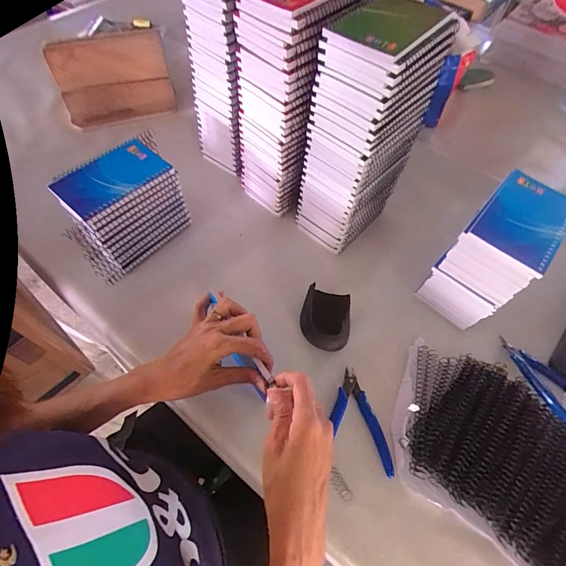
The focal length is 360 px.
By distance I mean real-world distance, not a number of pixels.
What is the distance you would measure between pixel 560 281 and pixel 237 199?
1.700ft

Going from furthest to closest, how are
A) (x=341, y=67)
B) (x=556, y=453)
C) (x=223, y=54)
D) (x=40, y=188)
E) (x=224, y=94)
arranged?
(x=40, y=188) > (x=224, y=94) > (x=223, y=54) > (x=556, y=453) > (x=341, y=67)

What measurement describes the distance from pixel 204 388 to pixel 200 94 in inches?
16.51

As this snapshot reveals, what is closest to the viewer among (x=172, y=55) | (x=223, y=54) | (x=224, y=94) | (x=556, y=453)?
(x=556, y=453)

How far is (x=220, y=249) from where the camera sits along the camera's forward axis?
0.545 m

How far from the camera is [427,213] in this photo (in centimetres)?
61.4

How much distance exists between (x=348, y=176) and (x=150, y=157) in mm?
257

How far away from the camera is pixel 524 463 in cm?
38.9

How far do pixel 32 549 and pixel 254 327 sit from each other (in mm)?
239

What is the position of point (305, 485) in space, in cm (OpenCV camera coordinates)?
(1.8, 16.5, 29.3)

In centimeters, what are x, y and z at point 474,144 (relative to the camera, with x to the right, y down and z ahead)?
(35.6, -25.8, 66.6)

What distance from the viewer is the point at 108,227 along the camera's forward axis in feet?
1.420

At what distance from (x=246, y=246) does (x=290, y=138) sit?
17.2cm

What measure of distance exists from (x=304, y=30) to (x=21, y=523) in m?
0.448

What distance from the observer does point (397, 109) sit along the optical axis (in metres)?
0.378

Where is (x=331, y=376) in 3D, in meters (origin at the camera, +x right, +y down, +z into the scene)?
(0.060, 0.118, 0.452)

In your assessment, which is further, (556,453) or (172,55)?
(172,55)

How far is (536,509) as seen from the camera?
14.61 inches

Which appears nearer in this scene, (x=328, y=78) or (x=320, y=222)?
(x=328, y=78)

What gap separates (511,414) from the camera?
0.414m

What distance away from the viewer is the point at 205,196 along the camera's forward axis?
1.966ft

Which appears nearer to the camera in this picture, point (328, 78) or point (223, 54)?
point (328, 78)

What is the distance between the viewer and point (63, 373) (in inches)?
23.27
